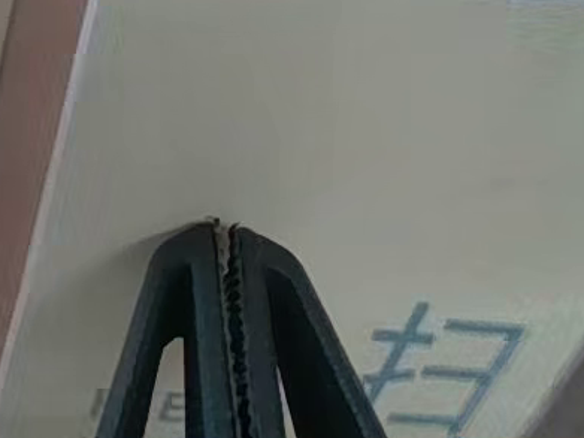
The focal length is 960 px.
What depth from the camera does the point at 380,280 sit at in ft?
0.484

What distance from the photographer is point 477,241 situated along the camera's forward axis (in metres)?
0.151

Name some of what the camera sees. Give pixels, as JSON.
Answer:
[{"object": "sign", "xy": [320, 97]}]

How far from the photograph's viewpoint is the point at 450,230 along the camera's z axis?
0.486 feet

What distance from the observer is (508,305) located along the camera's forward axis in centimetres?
15.7

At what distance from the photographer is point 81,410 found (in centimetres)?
13.5

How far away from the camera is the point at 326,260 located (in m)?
0.141

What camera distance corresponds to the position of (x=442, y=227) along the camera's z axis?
0.482ft

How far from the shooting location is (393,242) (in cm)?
14.5
